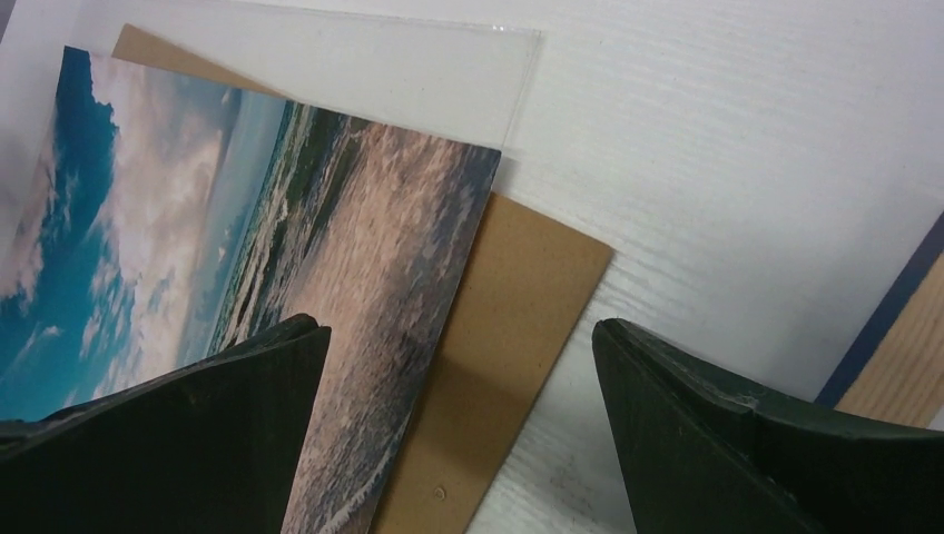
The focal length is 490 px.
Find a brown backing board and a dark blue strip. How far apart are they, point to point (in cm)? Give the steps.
Brown backing board: at (536, 267), depth ≈ 16.0 cm
Dark blue strip: at (913, 275), depth ≈ 12.1 cm
Offset in the image plane ≈ 9.0 cm
Depth offset = 16.0 − 12.1 = 3.9 cm
Distance = √(offset in the image plane² + depth offset²) = √(9.0² + 3.9²) = 9.8 cm
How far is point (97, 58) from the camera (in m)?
0.280
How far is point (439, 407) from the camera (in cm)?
16.8
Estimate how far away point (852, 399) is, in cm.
11.3
